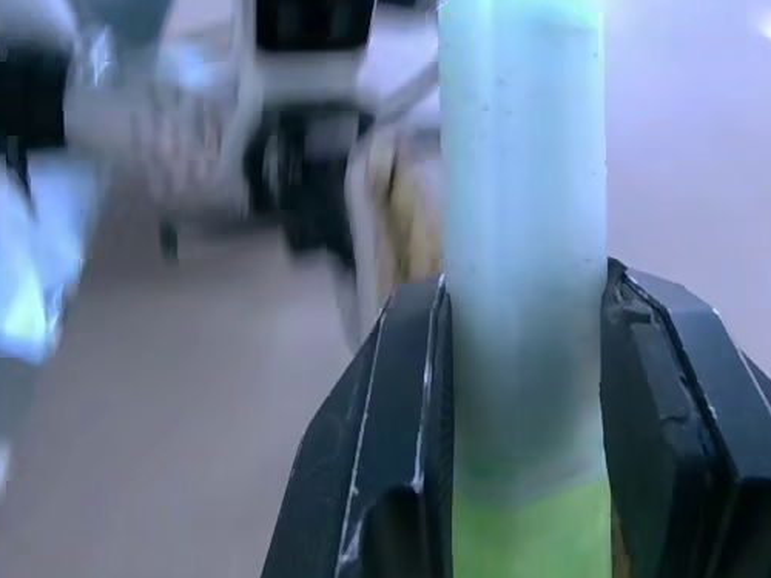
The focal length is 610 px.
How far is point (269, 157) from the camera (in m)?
0.232
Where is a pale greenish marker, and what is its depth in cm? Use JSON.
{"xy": [521, 22], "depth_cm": 8.6}
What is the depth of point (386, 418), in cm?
6.4
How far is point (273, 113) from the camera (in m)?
0.235
